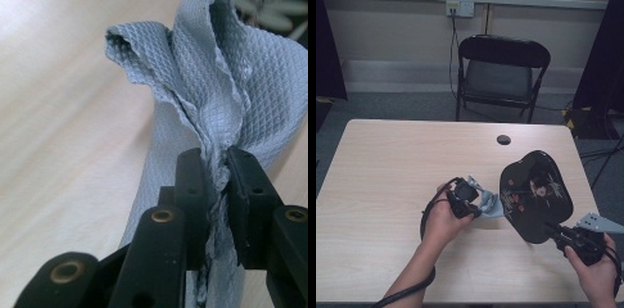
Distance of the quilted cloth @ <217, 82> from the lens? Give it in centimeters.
9.6
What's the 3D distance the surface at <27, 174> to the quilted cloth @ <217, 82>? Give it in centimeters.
10.9
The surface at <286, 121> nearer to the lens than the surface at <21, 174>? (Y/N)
Y
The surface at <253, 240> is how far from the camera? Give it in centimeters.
7.2
